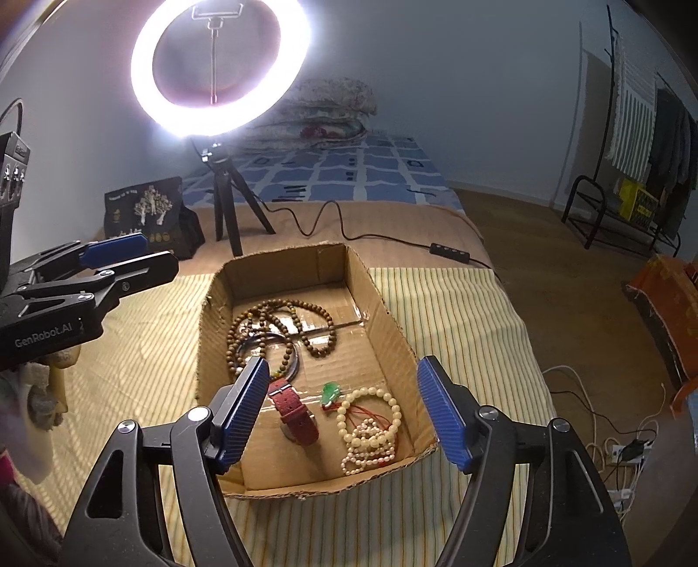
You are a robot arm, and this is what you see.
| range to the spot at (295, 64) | 25.0 centimetres |
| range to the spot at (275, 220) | 51.9 centimetres |
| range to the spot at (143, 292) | 36.0 centimetres |
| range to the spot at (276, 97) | 28.0 centimetres |
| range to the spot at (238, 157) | 100.3 centimetres |
